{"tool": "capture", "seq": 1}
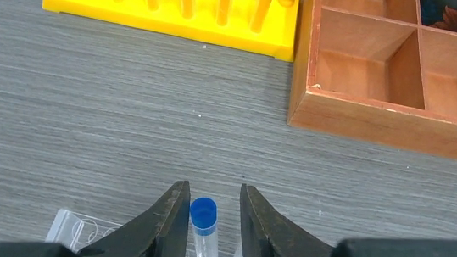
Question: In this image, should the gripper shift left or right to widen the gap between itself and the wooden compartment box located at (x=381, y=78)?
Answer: left

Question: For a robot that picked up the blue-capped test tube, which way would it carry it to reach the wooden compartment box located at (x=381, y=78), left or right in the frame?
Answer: right

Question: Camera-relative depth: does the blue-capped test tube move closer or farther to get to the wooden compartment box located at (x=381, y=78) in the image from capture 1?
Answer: farther

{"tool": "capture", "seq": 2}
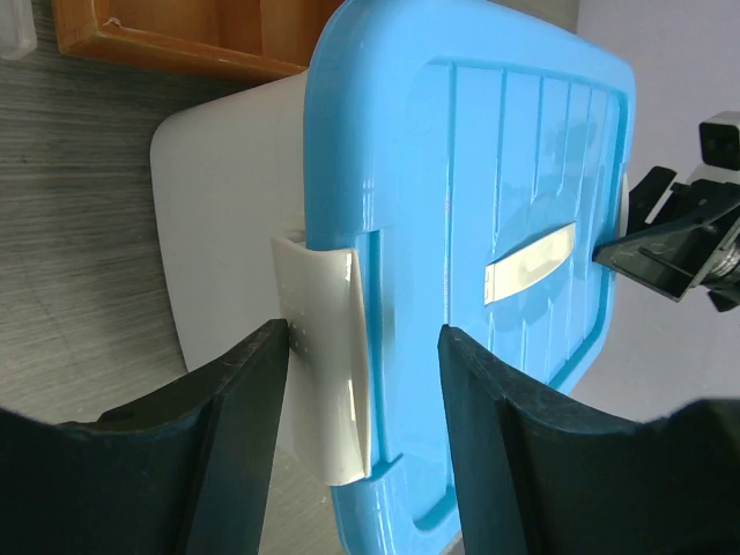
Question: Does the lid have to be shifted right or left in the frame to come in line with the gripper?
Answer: left

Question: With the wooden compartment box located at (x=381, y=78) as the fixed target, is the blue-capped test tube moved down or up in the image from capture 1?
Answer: up

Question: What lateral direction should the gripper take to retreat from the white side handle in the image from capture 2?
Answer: right

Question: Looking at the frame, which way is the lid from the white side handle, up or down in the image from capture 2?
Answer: up

